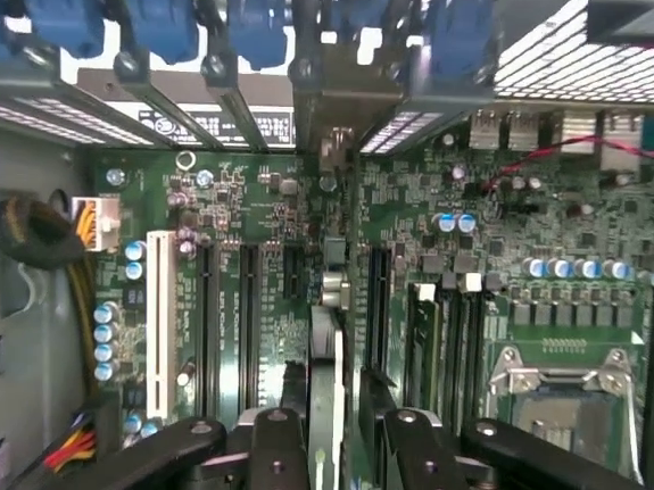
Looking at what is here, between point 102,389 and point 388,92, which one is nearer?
point 388,92

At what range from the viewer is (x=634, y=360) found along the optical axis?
0.23 metres

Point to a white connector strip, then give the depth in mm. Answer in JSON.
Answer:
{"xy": [162, 317], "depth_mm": 202}

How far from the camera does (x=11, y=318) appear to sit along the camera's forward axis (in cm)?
16.2

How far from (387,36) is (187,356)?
17.1 centimetres

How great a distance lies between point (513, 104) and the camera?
0.18 meters

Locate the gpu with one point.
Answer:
(328, 385)

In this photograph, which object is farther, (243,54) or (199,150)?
(199,150)

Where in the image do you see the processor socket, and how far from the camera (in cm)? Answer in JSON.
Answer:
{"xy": [566, 391], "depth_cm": 22.6}

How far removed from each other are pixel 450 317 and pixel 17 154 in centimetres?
19.6

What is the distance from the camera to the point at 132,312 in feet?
0.69

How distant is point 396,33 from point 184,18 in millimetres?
46

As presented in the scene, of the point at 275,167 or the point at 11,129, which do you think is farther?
the point at 275,167

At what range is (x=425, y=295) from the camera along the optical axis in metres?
0.20

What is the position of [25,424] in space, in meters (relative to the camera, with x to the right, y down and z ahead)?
(-0.118, 0.071, 0.171)

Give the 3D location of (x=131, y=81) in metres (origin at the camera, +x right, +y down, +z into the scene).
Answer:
(-0.046, -0.038, 0.103)

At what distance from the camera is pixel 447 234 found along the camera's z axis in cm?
21.9

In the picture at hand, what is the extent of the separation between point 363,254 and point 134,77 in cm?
13.6

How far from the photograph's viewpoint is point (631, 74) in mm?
147

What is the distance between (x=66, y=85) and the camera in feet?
0.34
